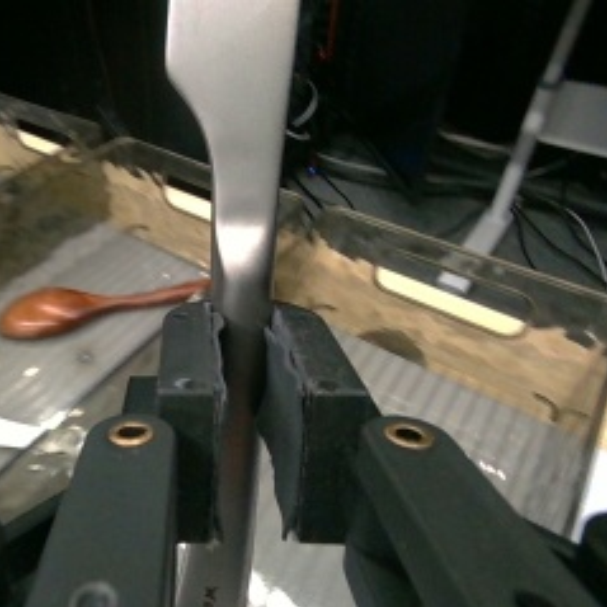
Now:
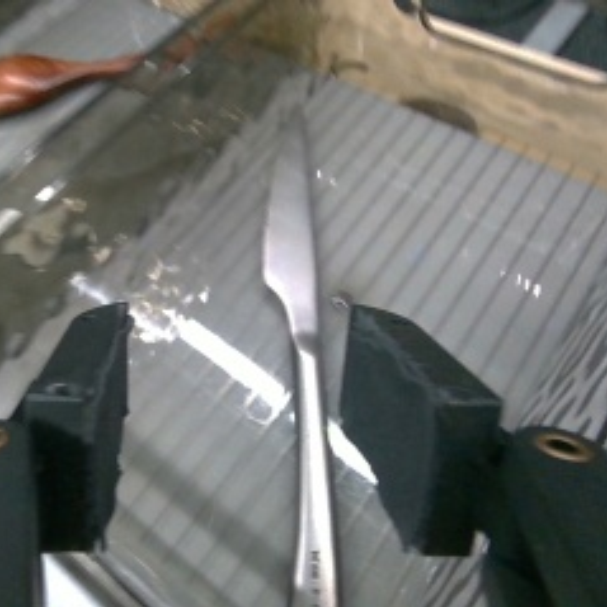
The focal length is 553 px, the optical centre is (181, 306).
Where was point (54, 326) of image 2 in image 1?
hidden
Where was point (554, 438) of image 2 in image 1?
on the gripper
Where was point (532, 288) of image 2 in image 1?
hidden
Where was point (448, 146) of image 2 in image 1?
[405, 373]
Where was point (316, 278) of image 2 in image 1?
hidden
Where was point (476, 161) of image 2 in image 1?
[427, 386]
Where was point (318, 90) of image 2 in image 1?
hidden
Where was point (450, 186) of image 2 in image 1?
[410, 406]
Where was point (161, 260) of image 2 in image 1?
hidden
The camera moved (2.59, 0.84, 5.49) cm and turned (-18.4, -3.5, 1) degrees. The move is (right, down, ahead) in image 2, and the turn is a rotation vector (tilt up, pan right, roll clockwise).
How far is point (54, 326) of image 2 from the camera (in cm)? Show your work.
In image 1: hidden, so can't triangulate
Depth by eye ≈ 22.8 cm
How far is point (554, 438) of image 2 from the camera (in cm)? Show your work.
In image 1: it moves with the camera, so can't triangulate
Depth by eye ≈ 6.6 cm
